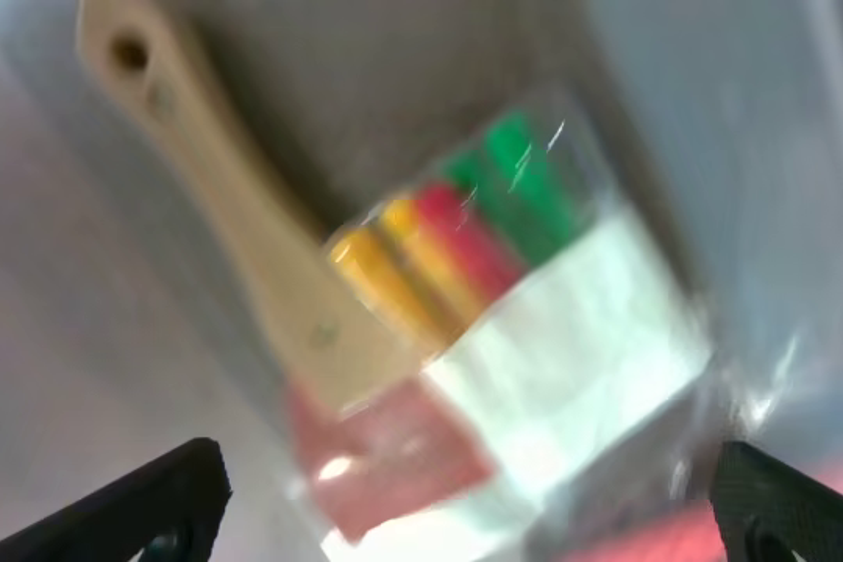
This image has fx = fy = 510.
> Relative to my fingertips, how far to the side is the cream handle? Tell me briefly.
85 mm left, more or less.
> The cream handle — how far ahead of the fingertips along the approach axis? Tell me briefly.
About 69 mm along the axis.
> To have my jaws aim straight at the cream handle, which way in my camera view: up or down? Tell me briefly.
Move up in the image.
